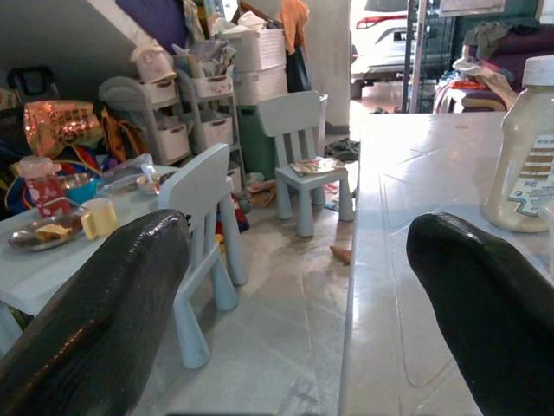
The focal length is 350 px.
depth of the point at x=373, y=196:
16.0 inches.
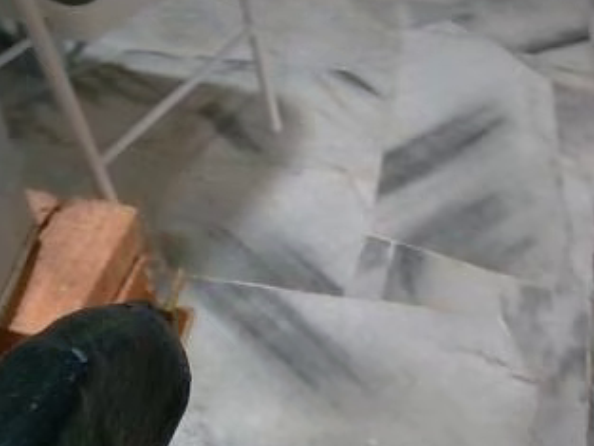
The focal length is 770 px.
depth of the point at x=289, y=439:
36.4 inches.
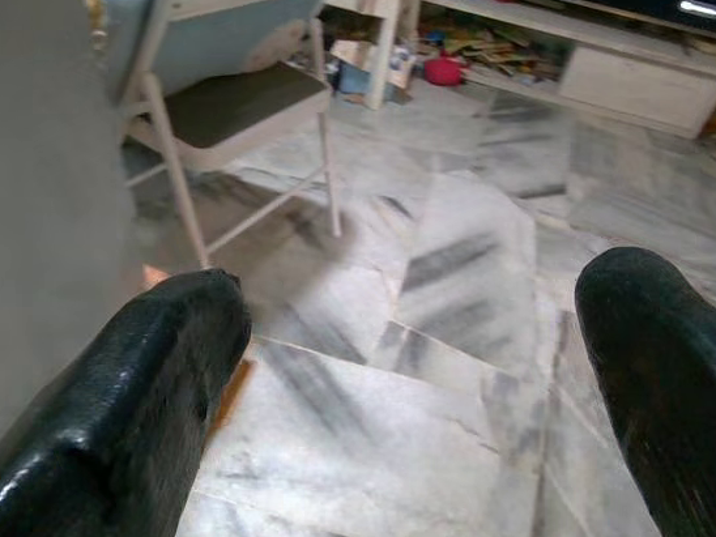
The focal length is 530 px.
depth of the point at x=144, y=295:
3.1 inches.
